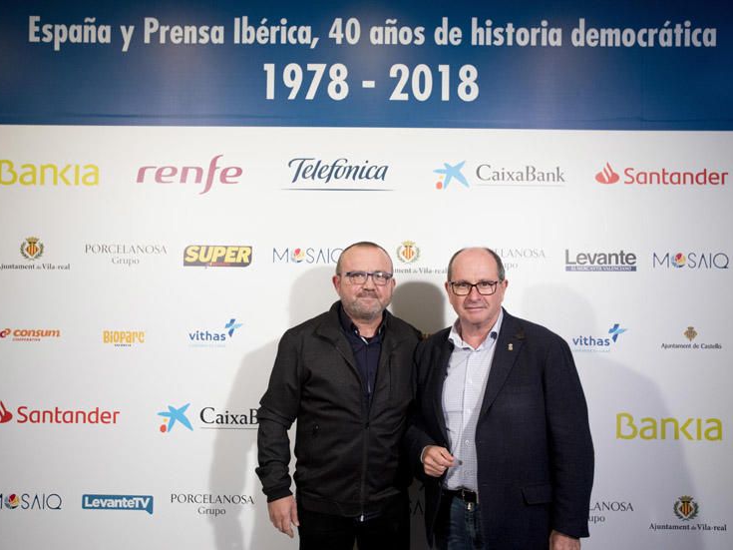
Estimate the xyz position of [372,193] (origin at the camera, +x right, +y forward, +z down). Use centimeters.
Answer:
(3, 273, -40)

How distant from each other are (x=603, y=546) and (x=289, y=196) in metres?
2.30

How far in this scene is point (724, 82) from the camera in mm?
2748

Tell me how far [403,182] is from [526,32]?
98cm

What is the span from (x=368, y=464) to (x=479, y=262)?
86 centimetres

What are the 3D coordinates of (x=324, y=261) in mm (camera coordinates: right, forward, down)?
(-207, 2733, -69)

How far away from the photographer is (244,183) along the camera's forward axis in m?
2.75

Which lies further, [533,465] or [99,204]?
[99,204]

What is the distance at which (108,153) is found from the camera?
2781 mm

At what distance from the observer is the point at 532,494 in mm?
1773

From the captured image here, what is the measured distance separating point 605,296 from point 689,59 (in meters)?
1.27

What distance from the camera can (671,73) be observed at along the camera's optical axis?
2.75 metres

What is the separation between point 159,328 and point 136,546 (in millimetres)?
1079

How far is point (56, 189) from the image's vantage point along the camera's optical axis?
9.12 ft

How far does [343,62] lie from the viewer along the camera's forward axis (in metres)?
2.78

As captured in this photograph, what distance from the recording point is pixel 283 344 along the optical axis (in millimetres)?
2193

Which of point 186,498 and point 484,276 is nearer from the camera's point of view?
point 484,276

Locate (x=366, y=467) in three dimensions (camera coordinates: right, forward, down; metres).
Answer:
(0.00, 2.08, 0.72)

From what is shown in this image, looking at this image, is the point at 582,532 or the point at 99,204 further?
the point at 99,204

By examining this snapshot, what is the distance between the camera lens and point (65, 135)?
2796 mm

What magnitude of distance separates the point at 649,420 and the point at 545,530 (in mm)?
1186
